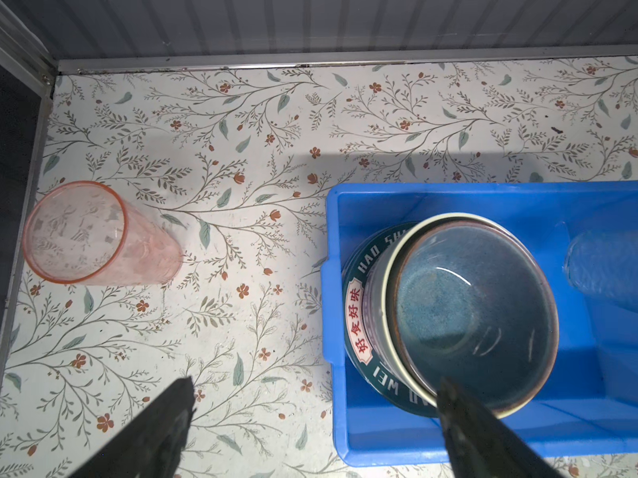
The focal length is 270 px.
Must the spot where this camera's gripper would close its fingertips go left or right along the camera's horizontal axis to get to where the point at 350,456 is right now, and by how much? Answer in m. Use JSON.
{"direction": "right", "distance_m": 0.030}

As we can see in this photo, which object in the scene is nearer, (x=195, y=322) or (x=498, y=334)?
(x=498, y=334)

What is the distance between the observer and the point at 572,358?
349 millimetres

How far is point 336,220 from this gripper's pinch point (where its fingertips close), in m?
0.197

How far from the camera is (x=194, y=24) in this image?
15.98 inches

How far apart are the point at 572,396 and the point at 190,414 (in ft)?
1.471

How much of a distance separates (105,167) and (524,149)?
62.4 centimetres

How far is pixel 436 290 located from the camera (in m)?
0.277

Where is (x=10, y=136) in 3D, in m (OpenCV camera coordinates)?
(-0.462, -0.143, 0.390)

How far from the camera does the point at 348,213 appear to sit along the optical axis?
1.082 ft

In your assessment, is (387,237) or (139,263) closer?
(139,263)

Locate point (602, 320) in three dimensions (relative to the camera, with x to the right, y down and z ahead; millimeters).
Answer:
(355, 95, 347)

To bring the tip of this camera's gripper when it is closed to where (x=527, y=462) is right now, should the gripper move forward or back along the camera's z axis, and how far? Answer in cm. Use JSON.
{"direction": "back", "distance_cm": 3.3}

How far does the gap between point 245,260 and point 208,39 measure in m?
0.346

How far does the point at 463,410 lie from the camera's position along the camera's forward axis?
7.9 cm

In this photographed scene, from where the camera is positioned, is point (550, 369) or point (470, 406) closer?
point (470, 406)

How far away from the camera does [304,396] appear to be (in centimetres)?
32.5

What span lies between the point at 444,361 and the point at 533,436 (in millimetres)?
99

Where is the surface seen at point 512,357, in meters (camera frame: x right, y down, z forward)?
(0.166, 0.096, 0.237)

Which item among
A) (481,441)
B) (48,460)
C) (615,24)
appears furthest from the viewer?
(615,24)

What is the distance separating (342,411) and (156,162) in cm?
38.3

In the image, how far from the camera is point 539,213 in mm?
356

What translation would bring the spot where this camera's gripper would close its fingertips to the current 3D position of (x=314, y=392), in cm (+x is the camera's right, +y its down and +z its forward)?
(-0.2, 12.4, 23.3)

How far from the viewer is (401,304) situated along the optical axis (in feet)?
0.884

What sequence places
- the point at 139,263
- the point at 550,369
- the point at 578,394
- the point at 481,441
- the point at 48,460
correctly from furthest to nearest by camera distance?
1. the point at 578,394
2. the point at 48,460
3. the point at 139,263
4. the point at 550,369
5. the point at 481,441

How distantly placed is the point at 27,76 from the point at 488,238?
680 millimetres

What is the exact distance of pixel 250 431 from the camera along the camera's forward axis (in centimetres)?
31.4
